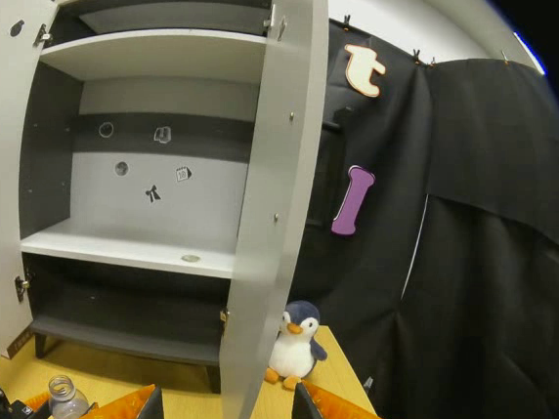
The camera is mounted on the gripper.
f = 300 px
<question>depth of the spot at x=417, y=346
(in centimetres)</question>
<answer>About 102.8 centimetres.</answer>
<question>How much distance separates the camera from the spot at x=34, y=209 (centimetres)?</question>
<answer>About 49.3 centimetres.</answer>
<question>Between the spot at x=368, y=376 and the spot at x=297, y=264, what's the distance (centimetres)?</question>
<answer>About 80.4 centimetres.</answer>
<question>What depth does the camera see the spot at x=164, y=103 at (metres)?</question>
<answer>About 0.669 metres.</answer>
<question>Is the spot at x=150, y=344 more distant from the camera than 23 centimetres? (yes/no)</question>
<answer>Yes.</answer>
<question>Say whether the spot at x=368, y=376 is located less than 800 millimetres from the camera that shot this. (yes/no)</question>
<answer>No.</answer>
